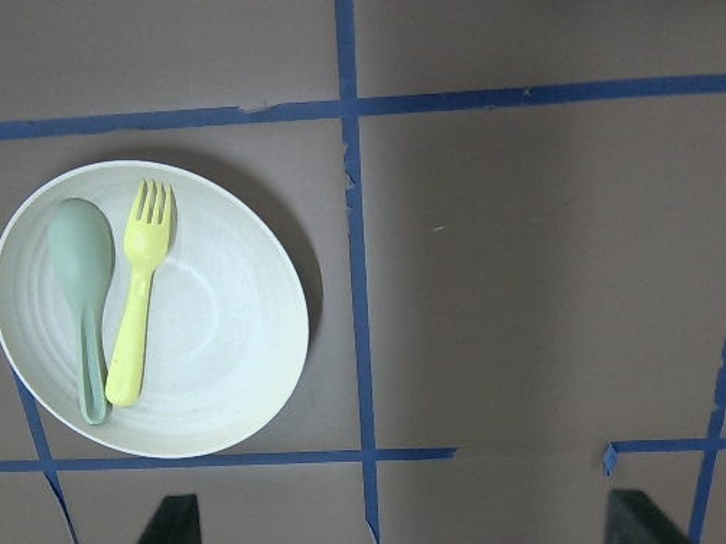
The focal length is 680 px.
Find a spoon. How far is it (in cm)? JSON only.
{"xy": [78, 227], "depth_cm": 41.2}
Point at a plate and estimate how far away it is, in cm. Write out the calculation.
Location: (227, 347)
Edge pixels: (33, 194), (264, 425)
Apparent size = sqrt((264 - 33)**2 + (425 - 194)**2) = 327 px
Actual size ~ 19.9 cm
Depth = focal length * actual size / apparent size = 680 * 19.9 / 327 = 41.4 cm
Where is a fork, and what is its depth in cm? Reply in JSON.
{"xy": [146, 238], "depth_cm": 40.6}
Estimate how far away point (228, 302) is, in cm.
43.8
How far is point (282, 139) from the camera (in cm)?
39.5
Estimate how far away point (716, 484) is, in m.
0.479
